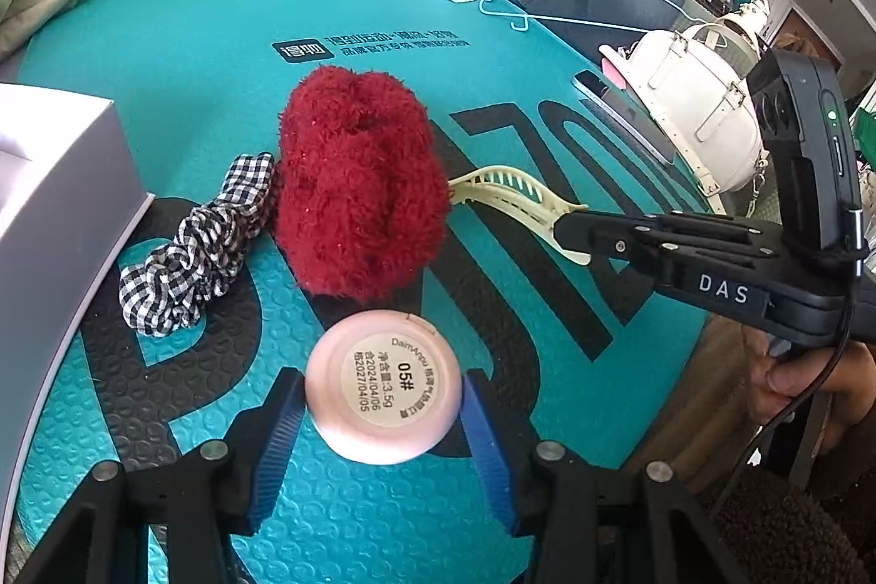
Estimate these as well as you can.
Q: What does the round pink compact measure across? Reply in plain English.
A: 4.7 cm, roughly.
